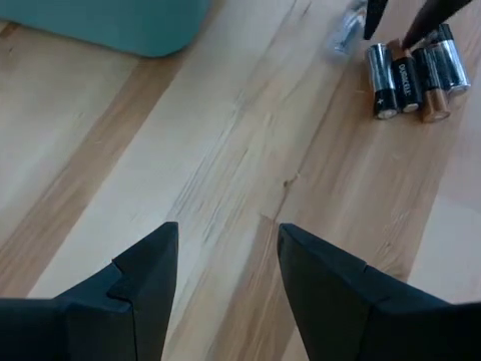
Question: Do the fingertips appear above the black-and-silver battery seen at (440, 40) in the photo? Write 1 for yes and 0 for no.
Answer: 0

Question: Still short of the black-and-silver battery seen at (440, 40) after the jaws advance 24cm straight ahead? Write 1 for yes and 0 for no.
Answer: 0

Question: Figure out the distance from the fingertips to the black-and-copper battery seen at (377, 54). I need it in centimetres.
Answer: 17.0

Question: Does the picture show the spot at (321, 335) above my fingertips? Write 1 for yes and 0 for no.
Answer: 0

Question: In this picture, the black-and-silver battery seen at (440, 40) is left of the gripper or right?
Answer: right

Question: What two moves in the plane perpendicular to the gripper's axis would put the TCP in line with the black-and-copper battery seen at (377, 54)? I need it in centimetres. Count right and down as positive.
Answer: 10.0, -6.3

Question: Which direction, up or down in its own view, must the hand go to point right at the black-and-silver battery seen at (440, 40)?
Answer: up

